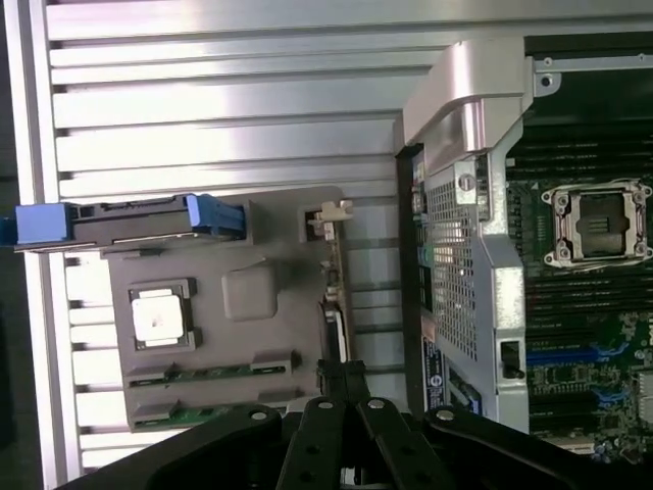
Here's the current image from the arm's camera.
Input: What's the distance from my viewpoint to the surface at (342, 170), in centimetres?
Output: roughly 37.2 centimetres
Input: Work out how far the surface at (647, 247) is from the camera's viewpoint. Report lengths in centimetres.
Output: roughly 35.8 centimetres
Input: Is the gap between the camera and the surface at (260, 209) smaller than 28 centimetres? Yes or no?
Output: no
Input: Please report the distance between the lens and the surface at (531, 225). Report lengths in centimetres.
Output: roughly 35.2 centimetres
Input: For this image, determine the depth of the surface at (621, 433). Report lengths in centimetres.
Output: roughly 36.5 centimetres
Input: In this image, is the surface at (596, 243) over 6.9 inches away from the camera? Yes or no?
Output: yes
